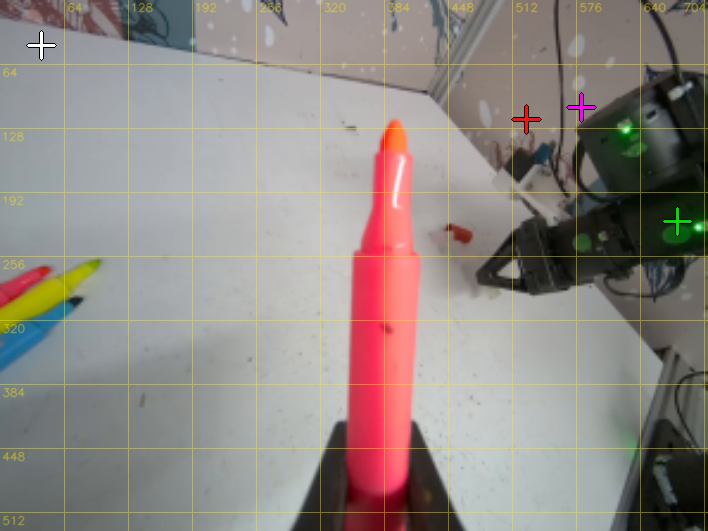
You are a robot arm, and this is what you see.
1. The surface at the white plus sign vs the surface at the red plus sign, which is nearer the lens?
surface at the white plus sign
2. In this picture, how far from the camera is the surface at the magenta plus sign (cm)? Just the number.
55.1
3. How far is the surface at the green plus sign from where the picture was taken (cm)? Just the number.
20.9
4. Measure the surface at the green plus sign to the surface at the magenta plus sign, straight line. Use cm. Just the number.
46.9
